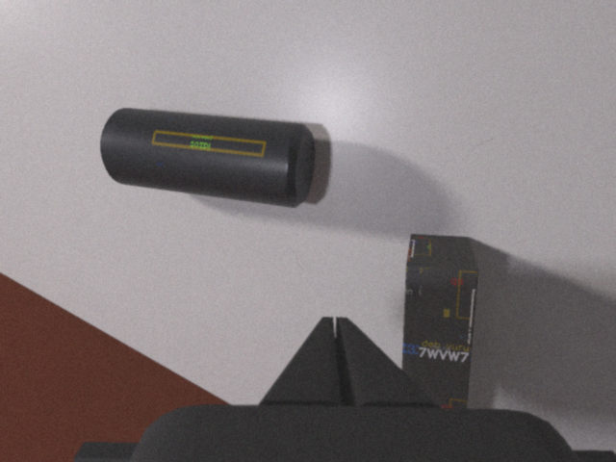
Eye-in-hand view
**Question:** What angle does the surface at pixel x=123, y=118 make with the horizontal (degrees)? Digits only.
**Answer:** 50

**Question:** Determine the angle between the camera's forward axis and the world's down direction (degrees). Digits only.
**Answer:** 21

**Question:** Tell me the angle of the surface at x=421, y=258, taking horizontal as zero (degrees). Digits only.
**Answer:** 90

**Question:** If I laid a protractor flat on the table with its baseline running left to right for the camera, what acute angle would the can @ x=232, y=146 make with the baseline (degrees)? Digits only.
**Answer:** 5

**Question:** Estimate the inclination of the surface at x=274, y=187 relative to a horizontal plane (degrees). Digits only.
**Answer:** 23

